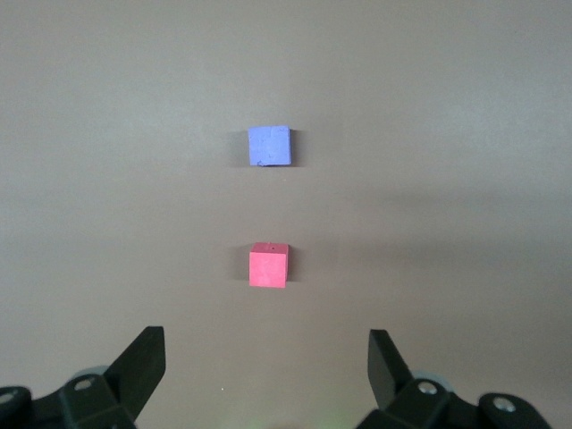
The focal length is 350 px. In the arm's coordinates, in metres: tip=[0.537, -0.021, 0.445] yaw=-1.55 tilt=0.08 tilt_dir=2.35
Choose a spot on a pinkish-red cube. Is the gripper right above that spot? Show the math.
Pinkish-red cube: pixel (267, 264)
Where the gripper would land: (297, 217)
Error right in the image ~ -0.048 m
Error up in the image ~ -0.071 m
Image right, in the arm's axes = (cos(yaw), sin(yaw)) = (cos(-1.55), sin(-1.55)) = (0.021, -1.000)
Image up, in the arm's axes = (-sin(yaw), cos(yaw)) = (1.000, 0.021)
Move = error right * image right + error up * image up = -0.048 * (0.021, -1.000) + (-0.071) * (1.000, 0.021) = (-0.072, 0.047) m
Target = tip + move = (0.537, -0.021) + (-0.072, 0.047) = (0.465, 0.026) m
Distance to move = sqrt((-0.072)**2 + 0.047**2) = 0.086 m
Lined up (within 0.02 m)? 0.086 >= 0.02, so no
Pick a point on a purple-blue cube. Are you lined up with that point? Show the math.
Purple-blue cube: pixel (269, 146)
Where the gripper would land: (297, 217)
Error right in the image ~ -0.039 m
Error up in the image ~ 0.120 m
Image right, in the arm's axes = (cos(yaw), sin(yaw)) = (cos(-1.55), sin(-1.55)) = (0.021, -1.000)
Image up, in the arm's axes = (-sin(yaw), cos(yaw)) = (1.000, 0.021)
Move = error right * image right + error up * image up = -0.039 * (0.021, -1.000) + 0.120 * (1.000, 0.021) = (0.119, 0.042) m
Target = tip + move = (0.537, -0.021) + (0.119, 0.042) = (0.656, 0.021) m
Distance to move = sqrt(0.119**2 + 0.042**2) = 0.126 m
Lined up (within 0.02 m)? 0.126 >= 0.02, so no
